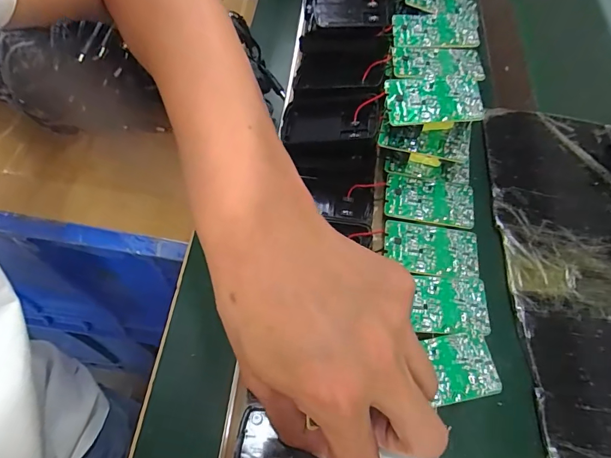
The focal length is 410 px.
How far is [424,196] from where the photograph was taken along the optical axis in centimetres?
29.1

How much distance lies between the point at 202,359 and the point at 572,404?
276 millimetres

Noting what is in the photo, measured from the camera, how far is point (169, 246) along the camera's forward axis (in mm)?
371

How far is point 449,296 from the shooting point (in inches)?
10.00

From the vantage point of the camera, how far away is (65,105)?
0.41 meters

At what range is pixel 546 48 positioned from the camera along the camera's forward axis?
0.61 m

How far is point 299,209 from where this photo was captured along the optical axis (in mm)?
198

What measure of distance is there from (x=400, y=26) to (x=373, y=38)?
2.3 centimetres

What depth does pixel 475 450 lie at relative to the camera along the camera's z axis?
0.28 m

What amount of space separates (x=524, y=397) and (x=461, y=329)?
4.25 inches

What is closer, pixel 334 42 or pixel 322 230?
pixel 322 230

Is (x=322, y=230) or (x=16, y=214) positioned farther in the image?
(x=16, y=214)

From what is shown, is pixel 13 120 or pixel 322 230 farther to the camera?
pixel 13 120

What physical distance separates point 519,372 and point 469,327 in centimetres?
10.3

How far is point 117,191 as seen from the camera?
0.39 m

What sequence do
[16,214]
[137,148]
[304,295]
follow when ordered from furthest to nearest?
[137,148], [16,214], [304,295]

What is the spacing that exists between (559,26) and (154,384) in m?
0.71

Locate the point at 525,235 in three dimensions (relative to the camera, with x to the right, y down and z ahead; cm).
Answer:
(19.7, 0.6, 35.8)

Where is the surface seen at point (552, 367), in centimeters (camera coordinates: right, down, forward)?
(18.9, 10.6, 30.1)

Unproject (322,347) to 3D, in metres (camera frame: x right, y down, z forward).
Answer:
(0.007, 0.048, 0.163)

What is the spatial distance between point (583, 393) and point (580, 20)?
1.890 ft

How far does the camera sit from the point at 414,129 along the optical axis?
11.11 inches

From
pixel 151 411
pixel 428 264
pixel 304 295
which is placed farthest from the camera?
pixel 151 411
